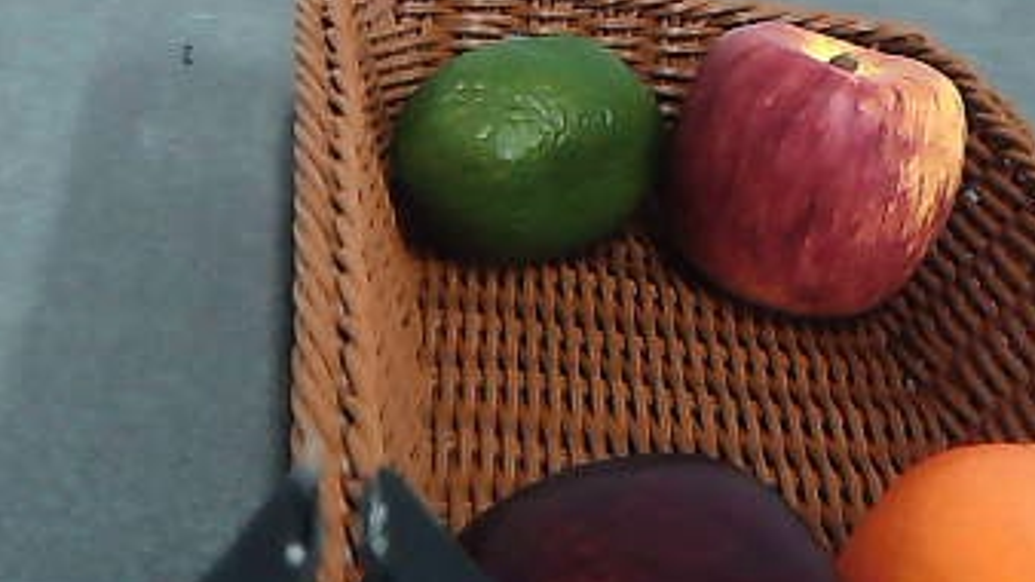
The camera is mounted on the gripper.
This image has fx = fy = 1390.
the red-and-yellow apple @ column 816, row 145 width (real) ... 6.9 centimetres
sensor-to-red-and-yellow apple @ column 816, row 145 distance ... 33.6 centimetres
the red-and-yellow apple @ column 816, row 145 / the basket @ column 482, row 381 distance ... 9.9 centimetres
